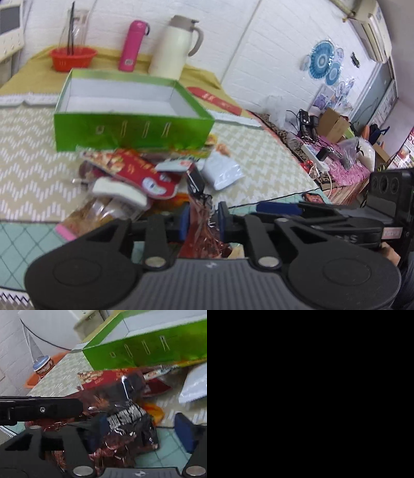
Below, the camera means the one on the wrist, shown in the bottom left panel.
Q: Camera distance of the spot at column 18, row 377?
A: The depth of the spot at column 18, row 377 is 1135 millimeters.
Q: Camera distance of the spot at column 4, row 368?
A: The depth of the spot at column 4, row 368 is 1061 millimeters.
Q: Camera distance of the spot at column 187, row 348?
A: The depth of the spot at column 187, row 348 is 284 millimeters.
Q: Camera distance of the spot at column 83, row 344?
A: The depth of the spot at column 83, row 344 is 698 millimeters.
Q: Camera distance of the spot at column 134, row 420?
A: The depth of the spot at column 134, row 420 is 196 millimeters.
